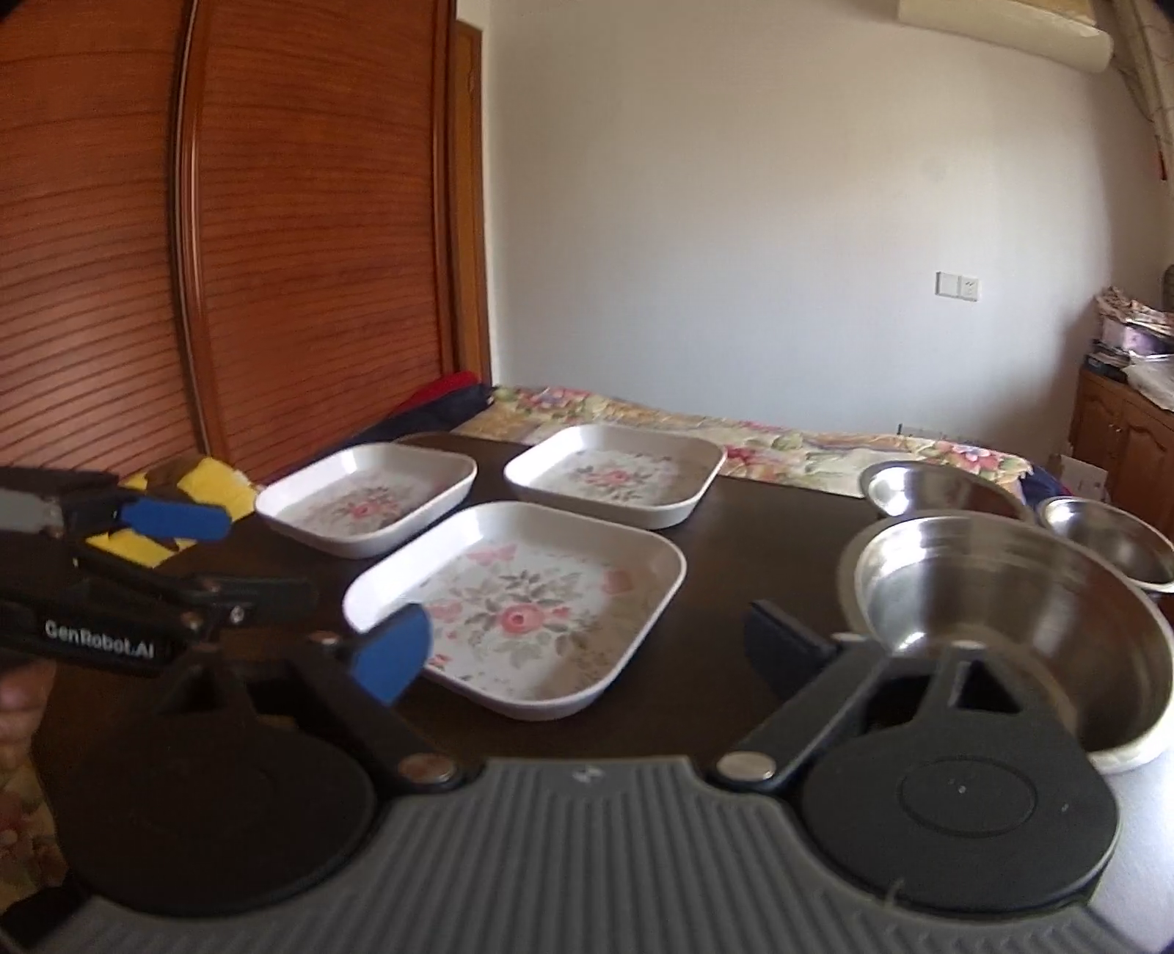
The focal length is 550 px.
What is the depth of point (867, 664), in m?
0.078
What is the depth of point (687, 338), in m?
2.091
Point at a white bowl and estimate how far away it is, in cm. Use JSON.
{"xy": [609, 472], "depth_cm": 44.7}
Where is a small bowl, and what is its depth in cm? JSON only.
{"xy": [902, 488], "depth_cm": 34.0}
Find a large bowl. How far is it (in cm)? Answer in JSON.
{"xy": [927, 581], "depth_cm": 23.2}
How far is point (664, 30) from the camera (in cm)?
160.5
